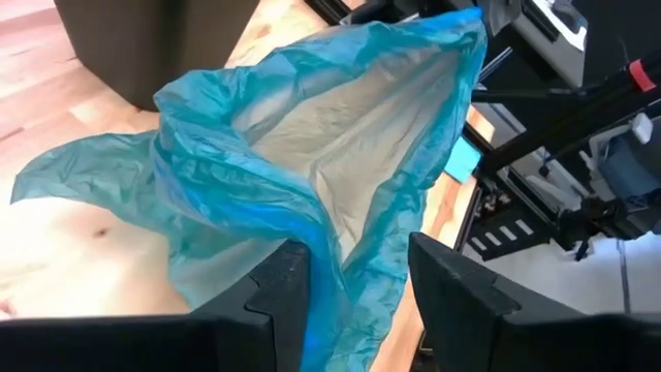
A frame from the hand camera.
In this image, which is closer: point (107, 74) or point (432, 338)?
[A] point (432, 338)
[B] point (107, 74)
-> A
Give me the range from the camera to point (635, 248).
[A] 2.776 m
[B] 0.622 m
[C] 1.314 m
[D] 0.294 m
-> A
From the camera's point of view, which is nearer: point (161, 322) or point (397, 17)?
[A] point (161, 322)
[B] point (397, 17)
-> A
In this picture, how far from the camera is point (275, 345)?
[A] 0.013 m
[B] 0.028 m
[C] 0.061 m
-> C
